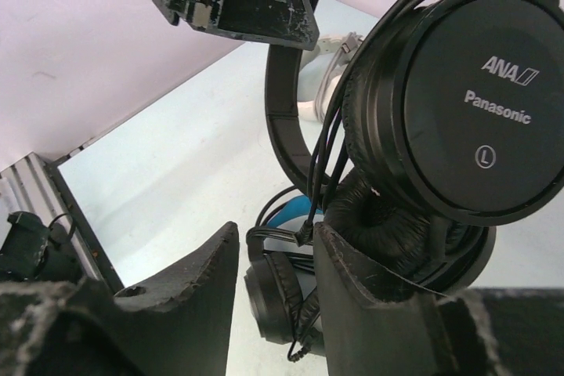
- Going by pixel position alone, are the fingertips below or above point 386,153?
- Below.
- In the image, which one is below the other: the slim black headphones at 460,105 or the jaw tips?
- The jaw tips.
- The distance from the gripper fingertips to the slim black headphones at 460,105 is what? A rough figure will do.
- About 86 millimetres.
